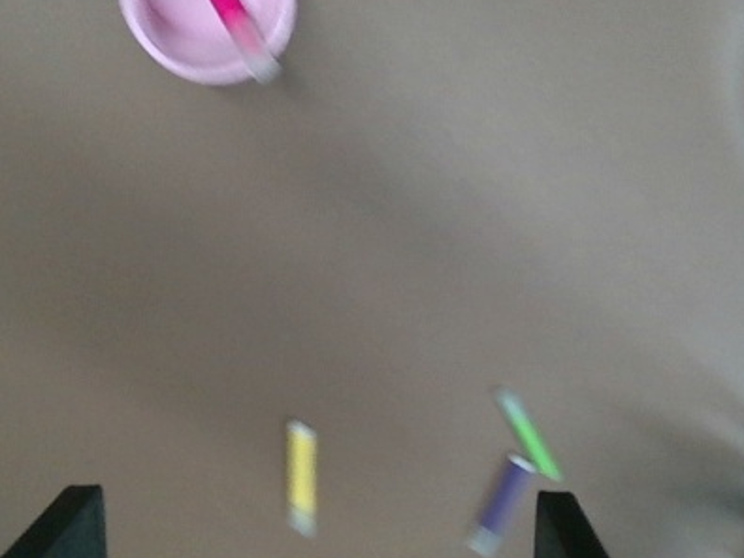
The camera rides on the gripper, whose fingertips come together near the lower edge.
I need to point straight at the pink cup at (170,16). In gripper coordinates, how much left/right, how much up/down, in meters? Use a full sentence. Aligning the claw with the pink cup at (170,16) in gripper coordinates takes 0.119 meters to the left and 0.192 meters up.
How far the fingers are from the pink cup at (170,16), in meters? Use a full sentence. The pink cup at (170,16) is located 0.398 meters from the end effector's fingertips.
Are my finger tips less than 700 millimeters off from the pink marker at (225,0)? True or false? true
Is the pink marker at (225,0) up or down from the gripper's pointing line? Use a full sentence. In the gripper frame, the vertical direction toward the pink marker at (225,0) is up.
